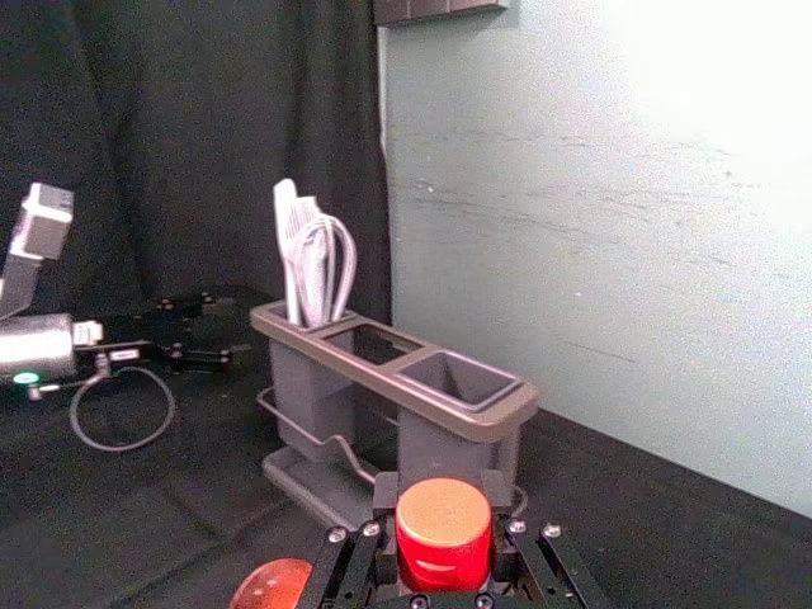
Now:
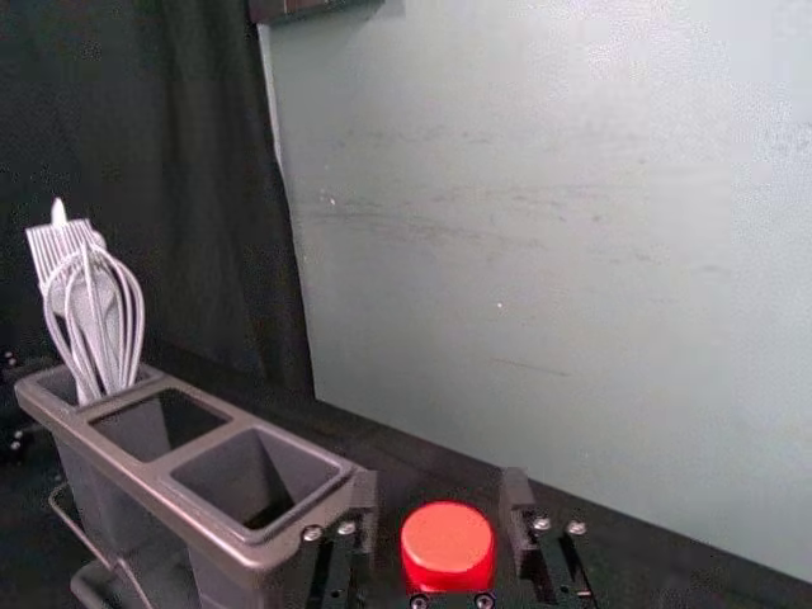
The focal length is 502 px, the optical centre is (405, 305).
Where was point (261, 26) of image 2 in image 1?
[382, 27]
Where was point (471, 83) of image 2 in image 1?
[573, 92]
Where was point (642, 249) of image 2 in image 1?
[720, 252]
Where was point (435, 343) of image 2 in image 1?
[513, 323]
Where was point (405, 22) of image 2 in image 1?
[518, 32]
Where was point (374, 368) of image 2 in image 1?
[452, 342]
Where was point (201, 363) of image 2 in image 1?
hidden
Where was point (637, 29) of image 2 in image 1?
[737, 55]
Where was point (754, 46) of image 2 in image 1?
out of view
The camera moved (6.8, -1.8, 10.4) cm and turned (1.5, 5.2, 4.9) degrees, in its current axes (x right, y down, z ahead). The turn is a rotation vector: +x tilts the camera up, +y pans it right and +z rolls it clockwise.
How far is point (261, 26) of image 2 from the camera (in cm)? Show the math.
Match in image 1: (382, 27)
Lens distortion: small
With the camera's turn undone = (382, 27) rotated by (-1.5, -5.2, -4.9) degrees = (314, 46)
Shift in x = 314 - 261 = 53 px
Pixels from centre = 314 - 405 = -91 px
Depth = (focal length * move right - pixels from centre * move ahead) / shift = (502 * 6.8 - (-91) * 10.4) / 53 = (3413.6 - (-946.4)) / 53 = 4360 / 53 = 82.3 cm
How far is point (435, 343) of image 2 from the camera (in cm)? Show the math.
Match in image 1: (513, 323)
Lens distortion: small
With the camera's turn undone = (513, 323) rotated by (-1.5, -5.2, -4.9) degrees = (468, 329)
Shift in x = 468 - 435 = 33 px
Pixels from centre = 468 - 405 = 63 px
Depth = (focal length * move right - pixels from centre * move ahead) / shift = (502 * 6.8 - 63 * 10.4) / 33 = (3413.6 - 655.2) / 33 = 2758.4 / 33 = 83.6 cm
